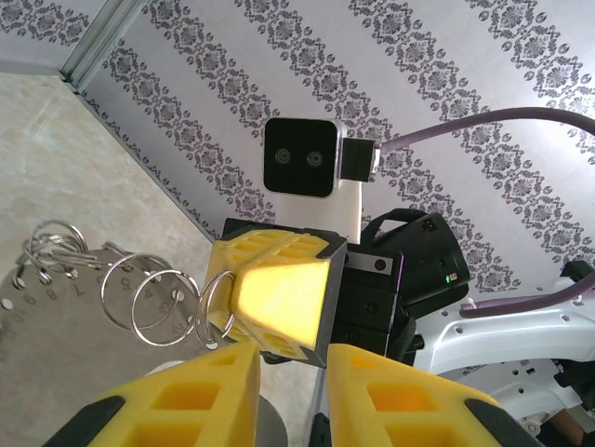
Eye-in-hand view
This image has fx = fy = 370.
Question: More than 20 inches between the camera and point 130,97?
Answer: yes

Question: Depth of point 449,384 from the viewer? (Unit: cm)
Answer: The depth is 7.0 centimeters.

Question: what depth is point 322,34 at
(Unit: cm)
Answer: The camera is 62.2 centimeters from point 322,34.

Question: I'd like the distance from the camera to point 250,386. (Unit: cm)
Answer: Around 7.9 centimeters.

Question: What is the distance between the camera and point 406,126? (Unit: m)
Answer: Close to 0.640 meters.

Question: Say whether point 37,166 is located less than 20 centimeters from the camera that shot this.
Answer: no

